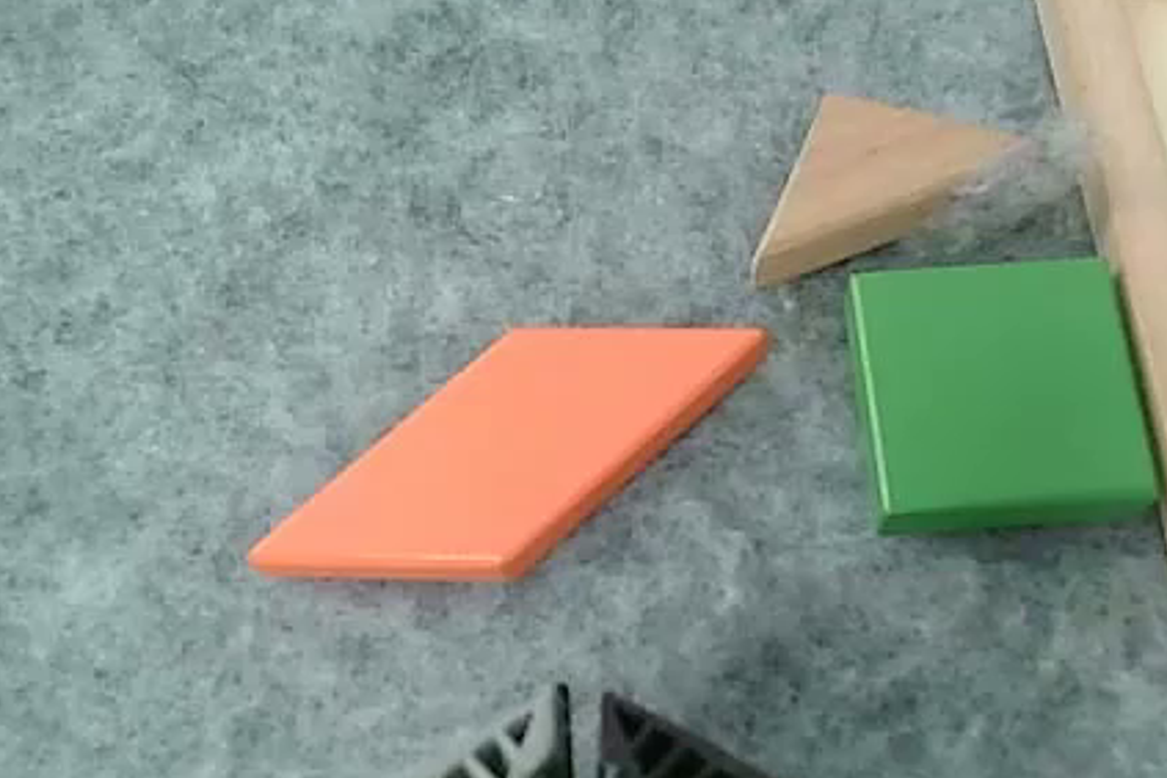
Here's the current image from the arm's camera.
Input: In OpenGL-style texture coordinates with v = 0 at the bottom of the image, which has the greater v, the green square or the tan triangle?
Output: the tan triangle
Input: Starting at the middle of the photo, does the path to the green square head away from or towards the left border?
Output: away from
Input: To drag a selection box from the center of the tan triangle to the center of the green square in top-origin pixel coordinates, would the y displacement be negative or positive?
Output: positive
